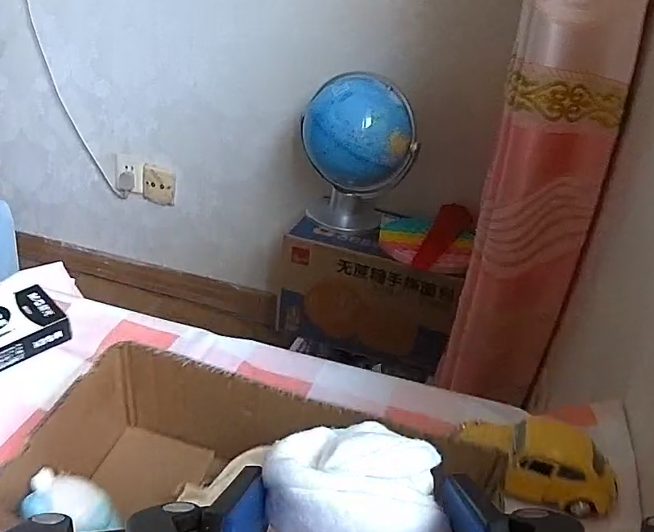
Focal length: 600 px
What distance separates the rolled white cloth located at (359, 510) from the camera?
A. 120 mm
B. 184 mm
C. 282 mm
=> A.
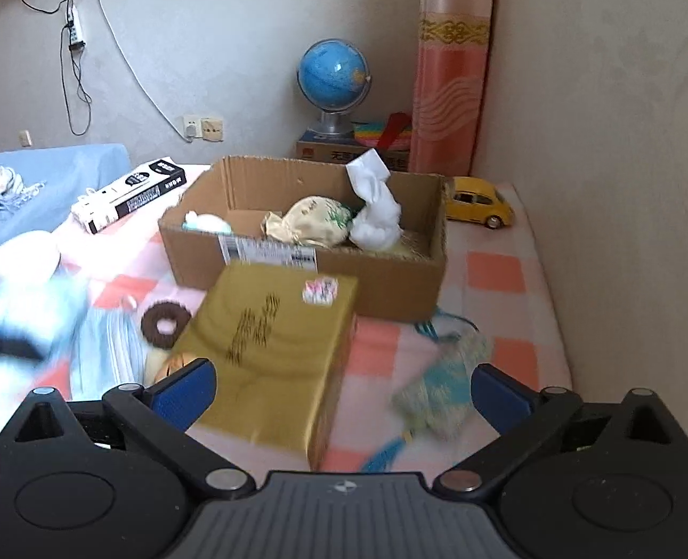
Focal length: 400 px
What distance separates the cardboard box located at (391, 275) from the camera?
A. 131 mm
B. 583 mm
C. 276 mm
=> C.
